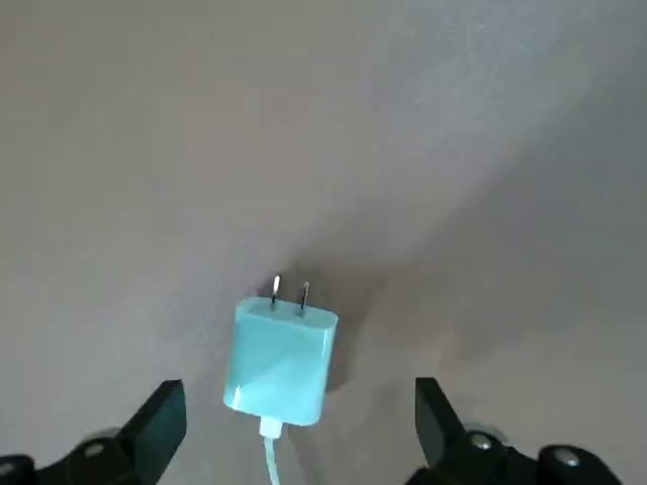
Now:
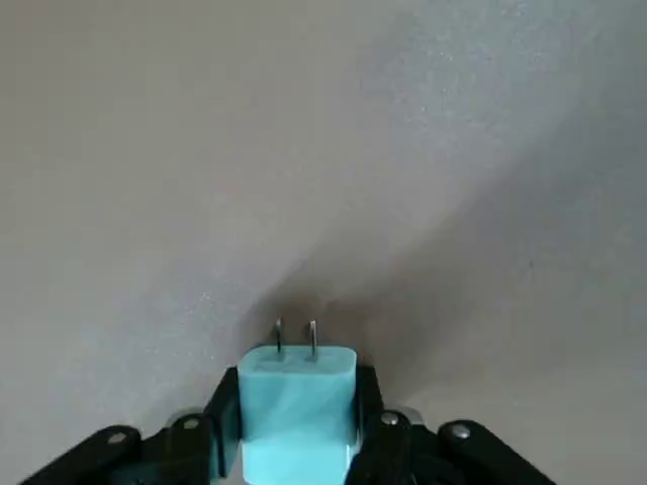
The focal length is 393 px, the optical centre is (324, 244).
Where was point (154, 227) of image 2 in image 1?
[197, 200]
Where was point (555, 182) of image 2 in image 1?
[551, 151]
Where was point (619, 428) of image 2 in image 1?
[611, 369]
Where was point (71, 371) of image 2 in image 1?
[125, 329]
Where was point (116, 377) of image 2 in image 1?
[164, 334]
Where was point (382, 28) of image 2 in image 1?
[396, 19]
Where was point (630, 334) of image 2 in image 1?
[620, 285]
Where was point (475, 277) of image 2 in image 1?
[481, 237]
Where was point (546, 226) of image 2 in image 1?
[544, 190]
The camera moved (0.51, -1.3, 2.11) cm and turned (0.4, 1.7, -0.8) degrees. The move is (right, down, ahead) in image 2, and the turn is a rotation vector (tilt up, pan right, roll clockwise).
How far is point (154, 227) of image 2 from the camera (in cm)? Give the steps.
Match in image 1: (197, 200)
Lens distortion: small
Corrected for the turn = (197, 200) rotated by (-0.4, -1.7, 0.8) degrees = (185, 200)
Disparity in x = 185 − 154 = 31 px
Pixels from centre = 185 − 324 = -139 px
Depth = (focal length × move right − pixels from centre × move ahead) ÷ disparity = (393 × 0.51 − (-139) × 2.11) ÷ 31 = (200.43 − (-293.29)) ÷ 31 = 493.72 ÷ 31 = 15.9 cm
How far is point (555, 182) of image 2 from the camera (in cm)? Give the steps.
Match in image 1: (551, 151)
Lens distortion: small
Corrected for the turn = (551, 151) rotated by (-0.4, -1.7, 0.8) degrees = (537, 158)
Disparity in y = 158 − 182 = -24 px
Pixels from centre = 158 − 244 = -86 px
Depth = (focal length × move down − pixels from centre × move ahead) ÷ disparity = (393 × (-1.3) − (-86) × 2.11) ÷ (-24) = (-510.9 − (-181.46)) ÷ (-24) = -329.44 ÷ (-24) = 13.7 cm
